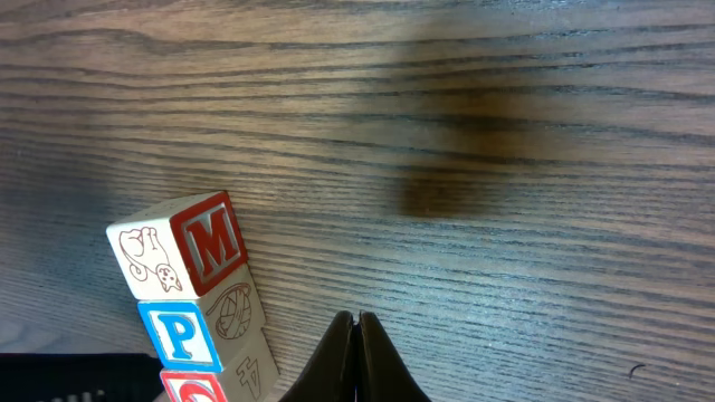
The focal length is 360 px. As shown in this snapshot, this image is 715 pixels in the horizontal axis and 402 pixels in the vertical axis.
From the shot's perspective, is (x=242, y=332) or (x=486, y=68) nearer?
(x=486, y=68)

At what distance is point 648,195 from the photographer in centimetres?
9.7

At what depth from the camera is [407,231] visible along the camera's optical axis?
12.2 centimetres

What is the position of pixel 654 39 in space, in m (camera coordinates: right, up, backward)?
(0.072, 0.038, -0.086)

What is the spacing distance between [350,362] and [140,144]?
12.7 cm

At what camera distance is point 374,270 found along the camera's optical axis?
131 mm

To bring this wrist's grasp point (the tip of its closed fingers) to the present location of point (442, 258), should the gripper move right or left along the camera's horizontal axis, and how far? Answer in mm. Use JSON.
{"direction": "right", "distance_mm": 30}

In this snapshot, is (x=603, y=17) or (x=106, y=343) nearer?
(x=603, y=17)

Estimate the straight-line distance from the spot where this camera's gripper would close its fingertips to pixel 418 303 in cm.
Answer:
4.2

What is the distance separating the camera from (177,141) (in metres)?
0.141

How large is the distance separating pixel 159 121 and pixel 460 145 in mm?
114

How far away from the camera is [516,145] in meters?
0.103

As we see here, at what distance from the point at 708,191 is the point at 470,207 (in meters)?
0.058

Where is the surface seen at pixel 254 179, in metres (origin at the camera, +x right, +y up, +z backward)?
(-0.037, 0.008, -0.135)

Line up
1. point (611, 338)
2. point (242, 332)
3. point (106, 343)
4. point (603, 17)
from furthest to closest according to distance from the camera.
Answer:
1. point (106, 343)
2. point (242, 332)
3. point (611, 338)
4. point (603, 17)

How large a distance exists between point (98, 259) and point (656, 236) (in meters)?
0.226

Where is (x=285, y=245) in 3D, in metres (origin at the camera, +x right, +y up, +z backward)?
(-0.026, -0.018, -0.140)

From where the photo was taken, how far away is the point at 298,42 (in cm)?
11.3

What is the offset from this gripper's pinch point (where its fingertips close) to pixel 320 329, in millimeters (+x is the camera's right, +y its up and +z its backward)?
(-14, -18, -53)

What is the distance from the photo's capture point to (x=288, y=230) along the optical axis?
5.40 inches

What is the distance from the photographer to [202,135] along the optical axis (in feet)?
0.446

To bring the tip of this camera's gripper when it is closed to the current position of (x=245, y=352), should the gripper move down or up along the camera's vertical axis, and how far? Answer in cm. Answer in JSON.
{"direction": "down", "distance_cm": 2.7}

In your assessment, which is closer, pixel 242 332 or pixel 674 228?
pixel 674 228

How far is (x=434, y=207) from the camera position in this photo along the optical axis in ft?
0.381

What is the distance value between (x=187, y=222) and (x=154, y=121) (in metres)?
0.049

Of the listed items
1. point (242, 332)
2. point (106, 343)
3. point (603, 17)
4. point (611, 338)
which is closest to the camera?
point (603, 17)

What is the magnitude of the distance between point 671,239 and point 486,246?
4.8cm
